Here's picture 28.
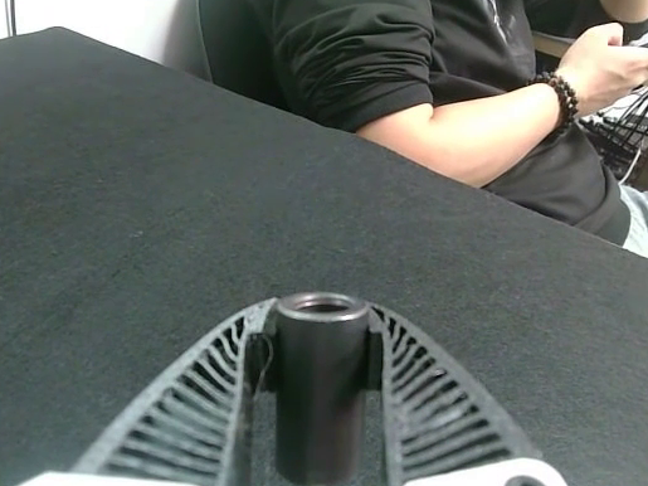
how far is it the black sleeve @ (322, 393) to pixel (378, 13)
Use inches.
16.7
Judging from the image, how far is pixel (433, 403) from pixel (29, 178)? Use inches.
13.0
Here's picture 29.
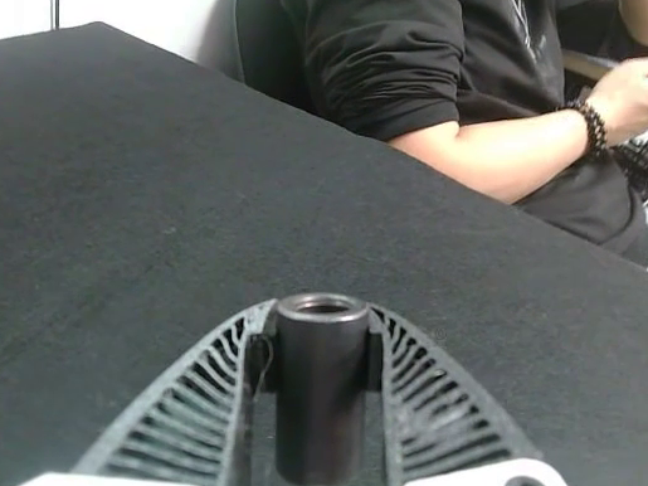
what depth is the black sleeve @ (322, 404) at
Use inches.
4.9
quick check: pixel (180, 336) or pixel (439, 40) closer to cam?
pixel (180, 336)
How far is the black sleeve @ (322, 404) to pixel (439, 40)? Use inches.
17.6
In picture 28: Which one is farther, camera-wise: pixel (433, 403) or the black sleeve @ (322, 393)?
black sleeve @ (322, 393)
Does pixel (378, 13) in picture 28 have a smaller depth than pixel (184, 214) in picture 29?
nope
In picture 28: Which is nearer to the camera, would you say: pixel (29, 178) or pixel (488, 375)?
pixel (488, 375)
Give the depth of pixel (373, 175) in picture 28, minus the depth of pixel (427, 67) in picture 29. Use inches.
-3.7
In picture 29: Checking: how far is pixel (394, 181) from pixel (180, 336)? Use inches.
7.7
